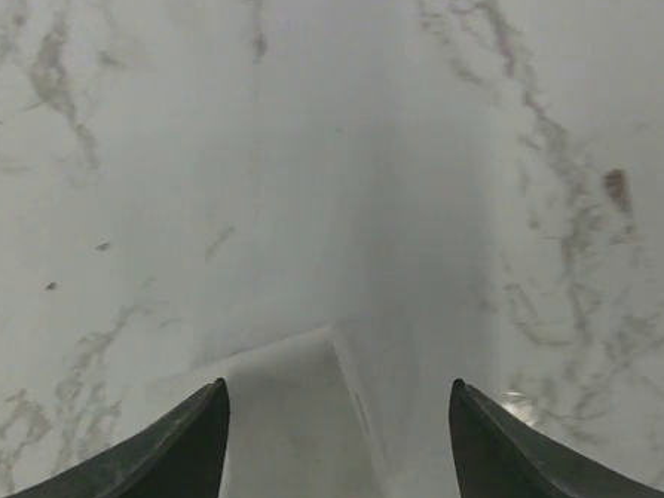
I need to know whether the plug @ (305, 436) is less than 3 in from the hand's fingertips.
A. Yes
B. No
A. Yes
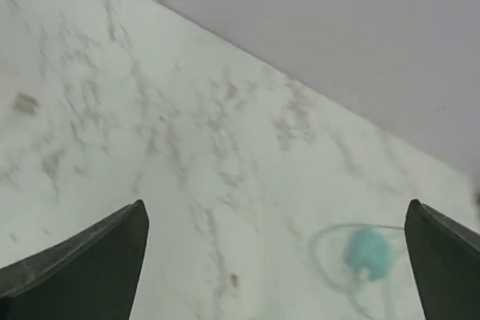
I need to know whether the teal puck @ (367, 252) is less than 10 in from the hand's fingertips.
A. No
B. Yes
A. No
